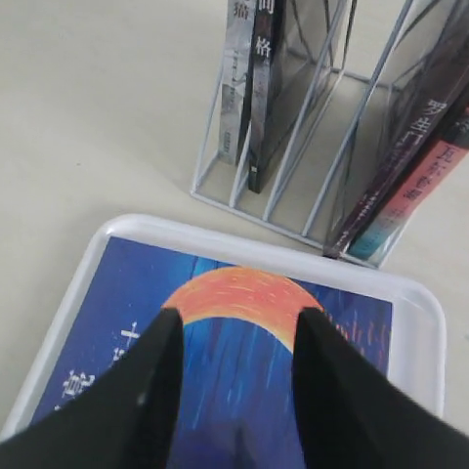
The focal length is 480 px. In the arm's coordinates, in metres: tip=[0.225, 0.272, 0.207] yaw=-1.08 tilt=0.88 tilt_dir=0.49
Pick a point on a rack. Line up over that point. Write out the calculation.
Rack: at (297, 200)
Going straight down, the gripper lands at: (233, 433)
Offset right in the image ≈ 0.050 m
Offset up in the image ≈ 0.178 m
Image right, in the arm's axes = (cos(yaw), sin(yaw)) = (cos(-1.08), sin(-1.08)) = (0.471, -0.882)
Image up, in the arm's axes = (-sin(yaw), cos(yaw)) = (0.882, 0.471)
Move = offset right × image right + offset up × image up = 0.050 × (0.471, -0.882) + 0.178 × (0.882, 0.471) = (0.181, 0.040) m
Target = tip + move = (0.225, 0.272) + (0.181, 0.040) = (0.406, 0.312) m
Length of the move = √(0.181² + 0.040²) = 0.185 m
Lined up to begin with (within 0.02 m)? 0.185 ≥ 0.02, so no
